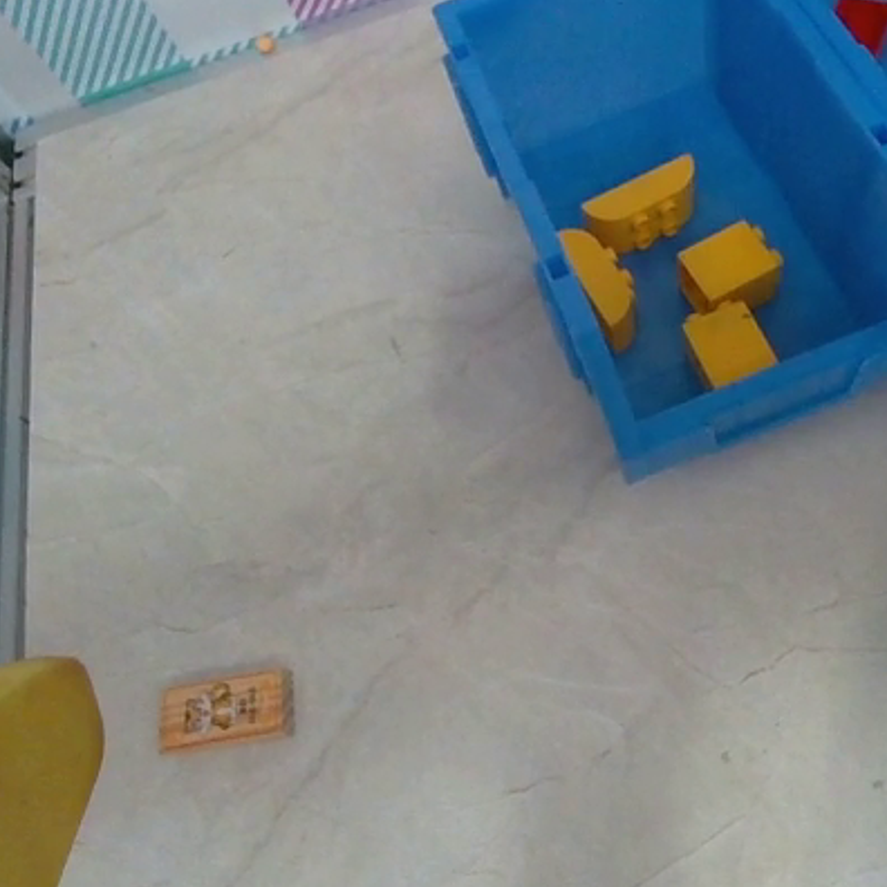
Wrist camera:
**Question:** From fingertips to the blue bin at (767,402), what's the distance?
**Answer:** About 30.5 cm straight-line.

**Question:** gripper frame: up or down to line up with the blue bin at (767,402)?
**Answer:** The gripper should go down.

